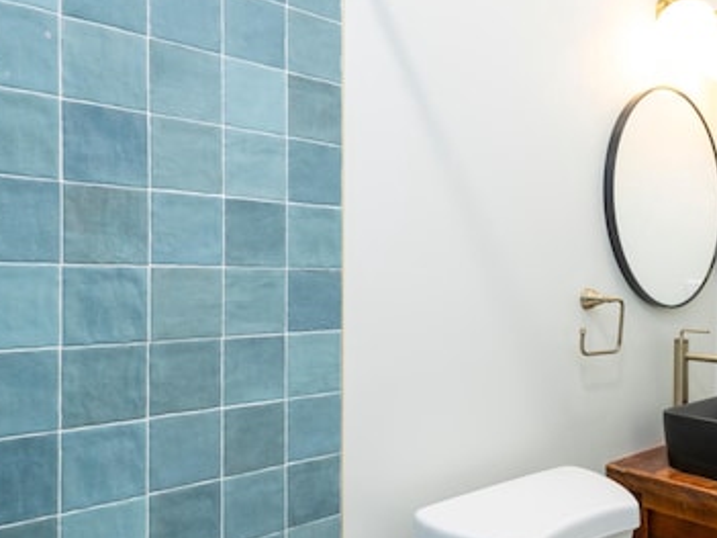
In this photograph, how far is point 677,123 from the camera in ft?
5.42

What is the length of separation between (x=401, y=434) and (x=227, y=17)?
0.74m

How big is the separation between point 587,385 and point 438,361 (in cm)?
50

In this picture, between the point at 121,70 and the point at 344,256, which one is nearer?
the point at 121,70

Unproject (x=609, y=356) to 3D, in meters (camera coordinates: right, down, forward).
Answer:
(0.64, 0.22, 1.51)

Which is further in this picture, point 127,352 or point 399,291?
point 399,291

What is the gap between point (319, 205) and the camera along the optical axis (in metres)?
1.03

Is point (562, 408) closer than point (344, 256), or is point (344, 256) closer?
point (344, 256)

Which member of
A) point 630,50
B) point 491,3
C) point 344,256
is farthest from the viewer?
point 630,50

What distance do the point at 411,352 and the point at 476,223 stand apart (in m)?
0.30

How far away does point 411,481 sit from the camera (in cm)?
113

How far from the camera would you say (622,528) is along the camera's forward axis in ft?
3.44

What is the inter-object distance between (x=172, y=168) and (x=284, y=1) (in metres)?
0.33

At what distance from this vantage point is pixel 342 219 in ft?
3.46

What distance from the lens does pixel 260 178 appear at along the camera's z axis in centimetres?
97

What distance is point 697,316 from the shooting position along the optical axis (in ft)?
5.73

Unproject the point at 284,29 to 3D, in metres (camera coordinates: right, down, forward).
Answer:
(-0.11, -0.37, 0.99)

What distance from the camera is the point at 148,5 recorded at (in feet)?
2.88

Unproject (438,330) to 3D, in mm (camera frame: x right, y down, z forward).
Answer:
(155, 118, 1180)

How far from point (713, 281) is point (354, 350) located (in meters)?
1.32

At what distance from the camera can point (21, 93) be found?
0.79m

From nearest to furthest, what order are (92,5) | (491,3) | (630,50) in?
(92,5) → (491,3) → (630,50)

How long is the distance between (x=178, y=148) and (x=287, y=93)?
0.65ft
